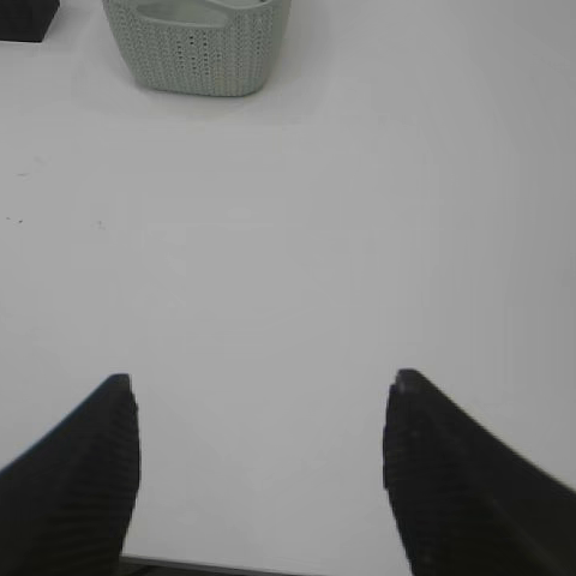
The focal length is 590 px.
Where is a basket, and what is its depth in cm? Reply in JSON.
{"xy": [197, 48], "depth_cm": 47.2}
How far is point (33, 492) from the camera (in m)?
0.077
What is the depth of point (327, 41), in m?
0.578
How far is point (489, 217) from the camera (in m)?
0.445
